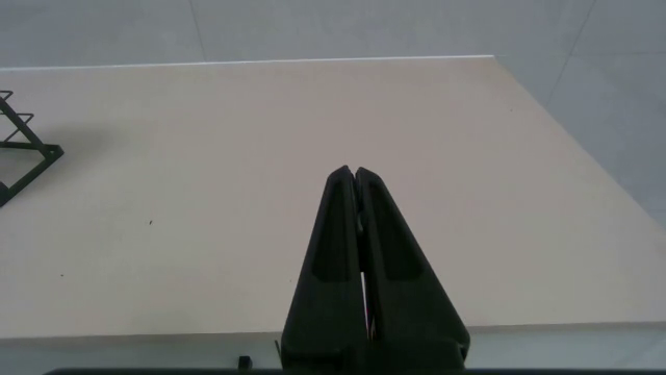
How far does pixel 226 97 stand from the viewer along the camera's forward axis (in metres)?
0.60

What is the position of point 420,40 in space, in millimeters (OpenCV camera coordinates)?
(201, -330, 759)

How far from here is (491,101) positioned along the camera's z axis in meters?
0.60

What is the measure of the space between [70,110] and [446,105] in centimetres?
64.4

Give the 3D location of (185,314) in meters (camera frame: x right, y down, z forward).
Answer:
(-0.142, 0.124, 0.329)

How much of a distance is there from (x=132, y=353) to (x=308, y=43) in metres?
0.66

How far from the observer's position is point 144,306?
334mm

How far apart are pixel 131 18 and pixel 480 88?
720 millimetres

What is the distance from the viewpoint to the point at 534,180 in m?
0.46

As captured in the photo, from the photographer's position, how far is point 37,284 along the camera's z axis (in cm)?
34.8

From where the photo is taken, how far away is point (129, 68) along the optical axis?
67.2cm

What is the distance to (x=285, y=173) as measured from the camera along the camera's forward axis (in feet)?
1.53

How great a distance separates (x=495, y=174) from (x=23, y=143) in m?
0.69

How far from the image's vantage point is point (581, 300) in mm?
335

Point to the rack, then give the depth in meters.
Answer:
(22, 156), 0.481 meters

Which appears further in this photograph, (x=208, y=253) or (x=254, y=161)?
(x=254, y=161)

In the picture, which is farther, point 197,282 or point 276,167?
point 276,167
